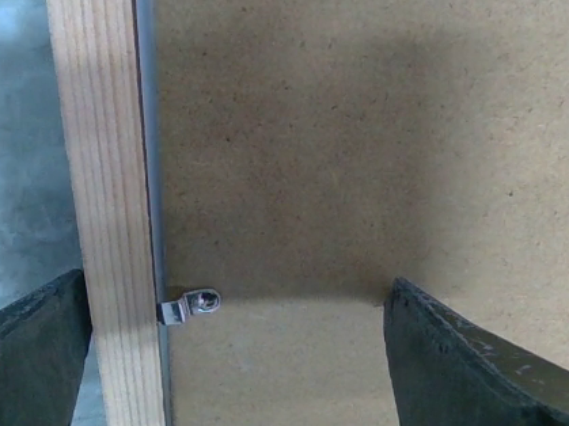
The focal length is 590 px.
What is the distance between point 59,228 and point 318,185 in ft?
0.215

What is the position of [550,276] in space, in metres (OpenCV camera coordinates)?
(0.079, 0.019, 0.177)

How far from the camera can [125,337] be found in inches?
5.61

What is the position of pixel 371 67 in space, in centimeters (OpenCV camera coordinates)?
(2.0, -3.5, 14.0)

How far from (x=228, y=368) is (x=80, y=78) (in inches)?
3.80

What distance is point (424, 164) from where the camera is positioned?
15.4 centimetres

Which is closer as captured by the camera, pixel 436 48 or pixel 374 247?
pixel 436 48

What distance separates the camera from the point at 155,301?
0.143 metres

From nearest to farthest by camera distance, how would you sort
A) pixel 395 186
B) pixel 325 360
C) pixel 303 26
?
1. pixel 303 26
2. pixel 395 186
3. pixel 325 360

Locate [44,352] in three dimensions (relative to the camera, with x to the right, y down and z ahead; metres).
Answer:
(-0.047, 0.027, 0.112)

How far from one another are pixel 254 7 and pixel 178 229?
0.057 metres

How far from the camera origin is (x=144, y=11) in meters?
0.121

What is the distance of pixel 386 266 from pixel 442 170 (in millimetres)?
31

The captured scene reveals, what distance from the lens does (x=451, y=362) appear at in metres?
0.097

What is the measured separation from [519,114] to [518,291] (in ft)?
0.180

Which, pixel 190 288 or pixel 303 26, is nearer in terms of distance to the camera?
pixel 303 26

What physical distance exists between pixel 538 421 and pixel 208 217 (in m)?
0.096

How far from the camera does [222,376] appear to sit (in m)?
0.173

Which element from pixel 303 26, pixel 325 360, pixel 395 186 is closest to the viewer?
pixel 303 26

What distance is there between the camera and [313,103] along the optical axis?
0.461ft

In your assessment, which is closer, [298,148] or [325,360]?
[298,148]

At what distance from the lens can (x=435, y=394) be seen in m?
0.107

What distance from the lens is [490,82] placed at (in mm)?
148
